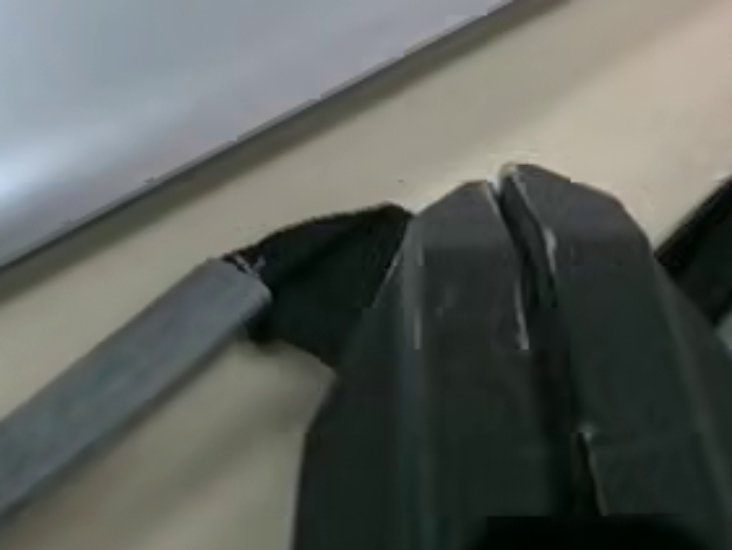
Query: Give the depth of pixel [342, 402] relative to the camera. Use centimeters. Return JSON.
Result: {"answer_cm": 6.9}
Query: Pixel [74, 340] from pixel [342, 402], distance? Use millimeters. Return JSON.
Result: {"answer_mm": 87}
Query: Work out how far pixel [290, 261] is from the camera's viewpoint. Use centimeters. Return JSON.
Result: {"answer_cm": 15.6}
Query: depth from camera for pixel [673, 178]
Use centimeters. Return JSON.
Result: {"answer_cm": 20.8}
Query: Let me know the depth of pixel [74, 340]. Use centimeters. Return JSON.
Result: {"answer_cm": 14.7}
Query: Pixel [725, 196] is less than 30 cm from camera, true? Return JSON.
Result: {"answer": true}
